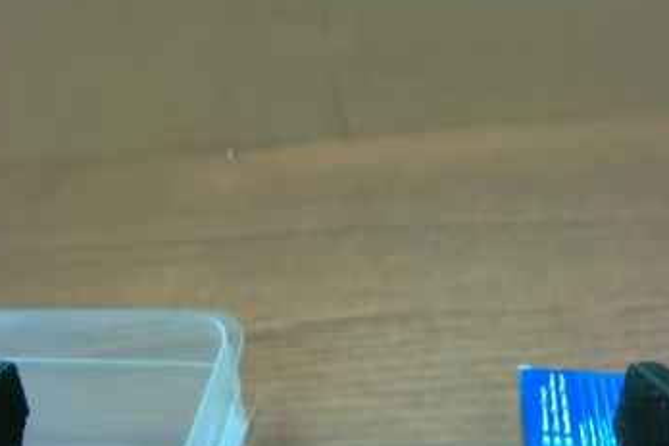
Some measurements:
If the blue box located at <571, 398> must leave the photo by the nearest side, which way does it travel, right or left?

Right.

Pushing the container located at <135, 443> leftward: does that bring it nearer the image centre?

No.

